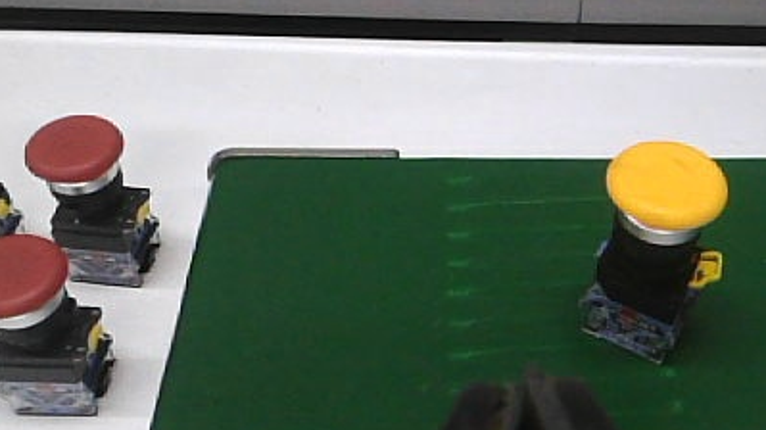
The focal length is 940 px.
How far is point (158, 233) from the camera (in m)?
0.455
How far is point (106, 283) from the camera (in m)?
0.433
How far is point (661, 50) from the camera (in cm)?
58.0
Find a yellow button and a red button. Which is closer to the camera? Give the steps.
Yellow button: pixel (665, 183), depth ≈ 29.7 cm
Red button: pixel (77, 148), depth ≈ 38.8 cm
Depths: 29.7 < 38.8
Answer: yellow button
